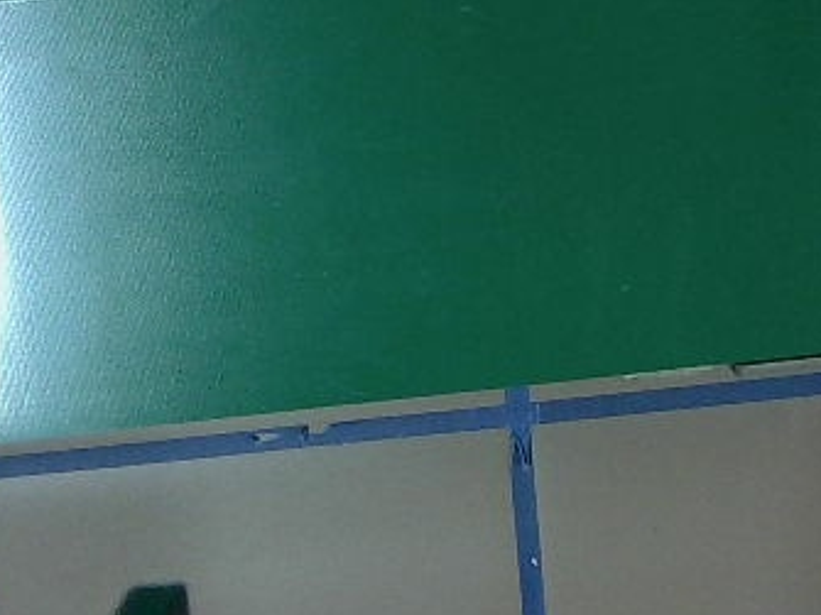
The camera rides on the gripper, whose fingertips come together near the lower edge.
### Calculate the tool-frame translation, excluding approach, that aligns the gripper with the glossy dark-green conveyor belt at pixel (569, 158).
Right by 2.8 cm and up by 4.5 cm.

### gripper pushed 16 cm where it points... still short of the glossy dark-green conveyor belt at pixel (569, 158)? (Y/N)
Y.

